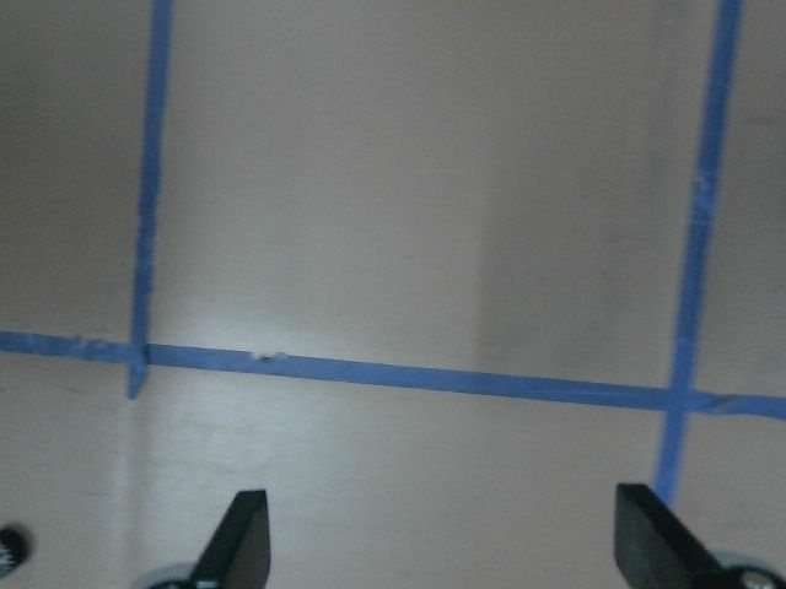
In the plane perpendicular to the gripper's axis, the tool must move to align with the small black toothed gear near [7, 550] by 20 centimetres left and 8 centimetres down.
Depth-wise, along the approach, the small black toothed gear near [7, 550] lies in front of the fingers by 11 centimetres.
